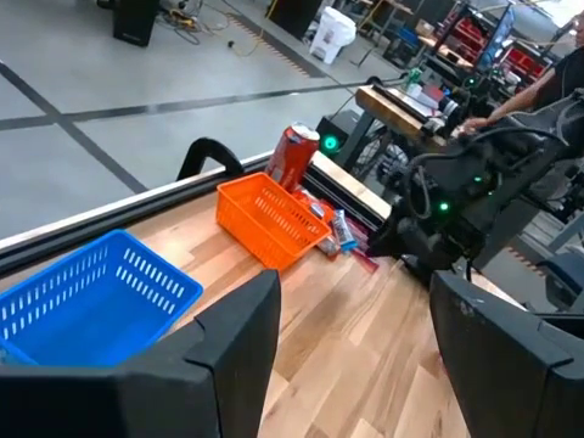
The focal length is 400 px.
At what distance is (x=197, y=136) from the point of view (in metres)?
2.54

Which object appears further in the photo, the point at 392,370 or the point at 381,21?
the point at 381,21

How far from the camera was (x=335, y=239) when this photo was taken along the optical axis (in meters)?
0.69

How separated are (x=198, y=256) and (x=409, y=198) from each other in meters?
0.29

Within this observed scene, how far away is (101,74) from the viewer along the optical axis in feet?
8.52

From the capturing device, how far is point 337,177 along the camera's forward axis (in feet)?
2.93

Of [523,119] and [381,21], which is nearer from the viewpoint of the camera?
[523,119]

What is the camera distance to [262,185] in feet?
2.12

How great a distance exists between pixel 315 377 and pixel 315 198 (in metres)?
0.40

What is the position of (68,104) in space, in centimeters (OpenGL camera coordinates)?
(-118.6, 61.3, -219.4)

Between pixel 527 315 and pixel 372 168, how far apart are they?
114.80 inches

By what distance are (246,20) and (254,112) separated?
264.3 cm

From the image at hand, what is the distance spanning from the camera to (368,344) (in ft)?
1.77

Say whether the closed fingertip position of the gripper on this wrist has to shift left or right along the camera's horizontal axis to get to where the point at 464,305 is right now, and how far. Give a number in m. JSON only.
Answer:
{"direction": "right", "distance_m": 0.018}

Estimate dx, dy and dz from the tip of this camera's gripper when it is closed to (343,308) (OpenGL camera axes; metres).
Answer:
(0.058, -0.112, -0.468)

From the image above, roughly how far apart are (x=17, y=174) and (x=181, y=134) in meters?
0.98

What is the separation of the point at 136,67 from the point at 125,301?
2878 millimetres

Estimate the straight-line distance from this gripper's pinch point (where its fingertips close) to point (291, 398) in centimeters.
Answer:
36.5

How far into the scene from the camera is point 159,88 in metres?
2.82

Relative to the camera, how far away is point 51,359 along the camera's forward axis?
0.36 metres

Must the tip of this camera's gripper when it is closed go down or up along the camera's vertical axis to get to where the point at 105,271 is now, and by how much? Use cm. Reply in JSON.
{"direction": "down", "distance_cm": 3.6}

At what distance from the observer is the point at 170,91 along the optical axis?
284.6 cm

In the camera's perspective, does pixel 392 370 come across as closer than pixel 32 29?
Yes

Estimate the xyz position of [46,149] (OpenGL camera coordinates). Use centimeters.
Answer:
(-110.0, 31.5, -185.8)

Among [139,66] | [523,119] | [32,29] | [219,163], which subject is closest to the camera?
[523,119]

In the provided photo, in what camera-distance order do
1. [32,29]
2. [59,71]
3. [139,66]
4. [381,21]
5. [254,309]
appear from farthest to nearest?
[381,21] > [139,66] > [32,29] > [59,71] > [254,309]

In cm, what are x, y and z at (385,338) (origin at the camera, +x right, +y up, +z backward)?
(13.6, -17.5, -56.3)
